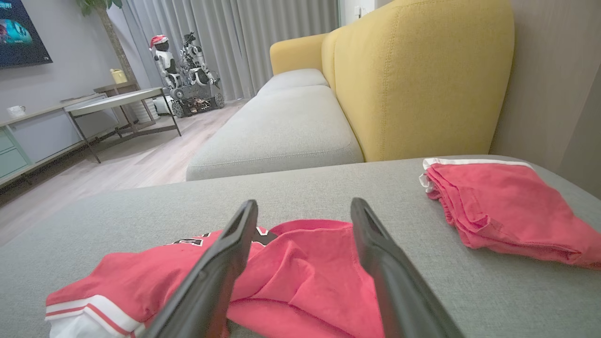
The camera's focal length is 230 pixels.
The spot at pixel <447, 183> and the spot at pixel <110, 175>: which one is nearer to the camera?
Answer: the spot at pixel <447, 183>
Is the spot at pixel <116, 82> or is the spot at pixel <212, 176> the farther one from the camera?
Answer: the spot at pixel <116, 82>
Work out how far the spot at pixel <117, 34> is from the camera's viewpoint.
Answer: approx. 3.02 meters
How far is the spot at pixel <117, 34> to the spot at pixel <306, 96>?
Answer: approx. 3.49 meters
The spot at pixel <182, 177>: more than 3 meters from the lens or not?
Answer: no
Please estimate how far the spot at pixel <212, 176> lies from the spot at pixel <116, 82>.
Answer: approx. 3.00 meters
From where this photo was taken, how far away is the spot at pixel <306, 96>?
Answer: approx. 1.23 meters
what is distance between the spot at pixel <447, 183> and the spot at pixel <110, 175>
Answer: approx. 2.15 meters
